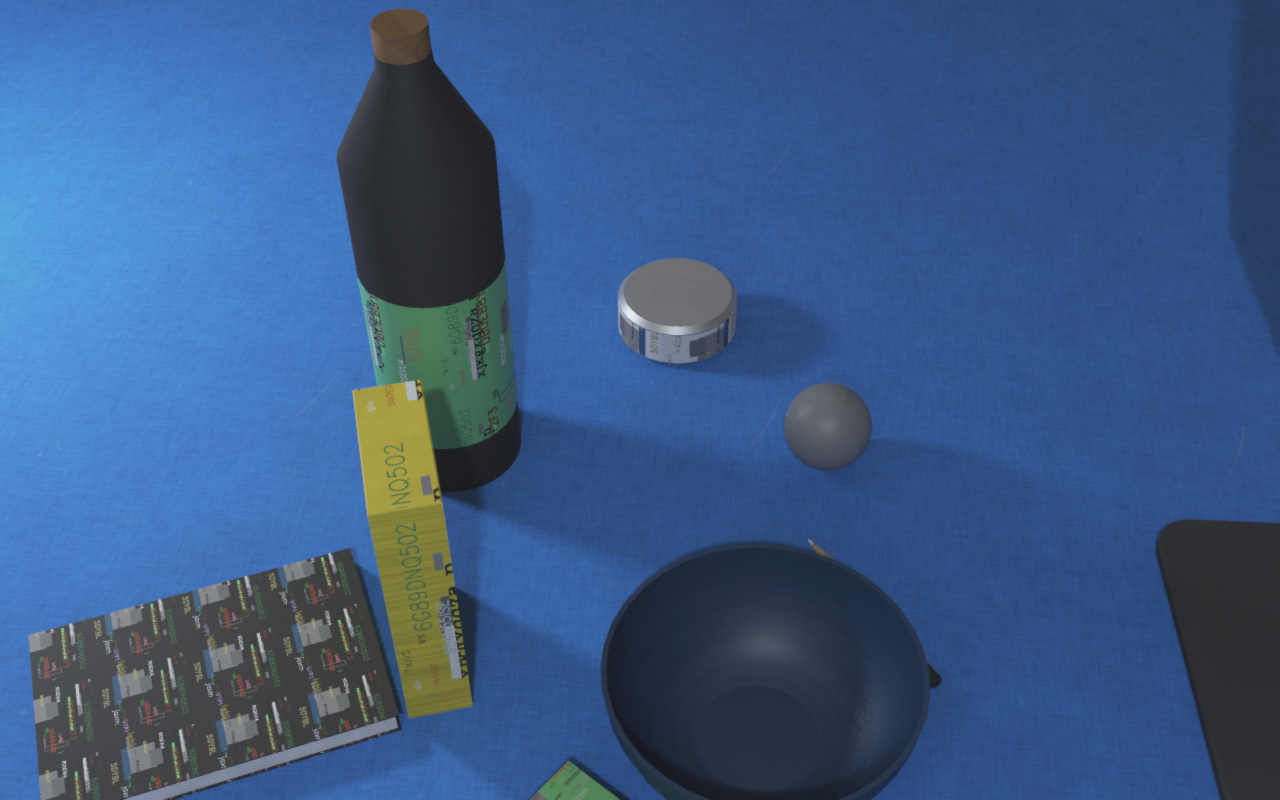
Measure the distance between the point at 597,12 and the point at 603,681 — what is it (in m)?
0.82

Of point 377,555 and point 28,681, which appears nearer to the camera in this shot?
point 377,555

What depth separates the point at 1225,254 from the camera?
1.10m

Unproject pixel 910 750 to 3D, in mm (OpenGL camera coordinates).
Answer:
(134, -173, -704)

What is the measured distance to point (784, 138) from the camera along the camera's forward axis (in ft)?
3.99

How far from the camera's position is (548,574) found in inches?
34.35

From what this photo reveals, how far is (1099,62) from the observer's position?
4.281 feet

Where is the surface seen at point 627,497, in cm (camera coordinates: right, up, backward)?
(-0.8, -6.3, -91.8)

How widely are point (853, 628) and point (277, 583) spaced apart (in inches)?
13.38

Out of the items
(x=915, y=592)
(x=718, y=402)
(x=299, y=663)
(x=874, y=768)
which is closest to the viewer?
(x=874, y=768)

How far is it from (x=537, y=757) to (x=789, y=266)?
0.46m

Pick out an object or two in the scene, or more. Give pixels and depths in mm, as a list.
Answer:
- ball (828, 426): 896 mm
- book (209, 685): 797 mm

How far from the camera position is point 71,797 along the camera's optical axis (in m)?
0.75

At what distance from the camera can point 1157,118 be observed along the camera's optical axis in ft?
4.06

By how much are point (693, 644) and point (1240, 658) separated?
1.024 feet

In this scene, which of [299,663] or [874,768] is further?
[299,663]

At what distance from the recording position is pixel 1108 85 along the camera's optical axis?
1276 millimetres

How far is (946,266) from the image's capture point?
1089 millimetres
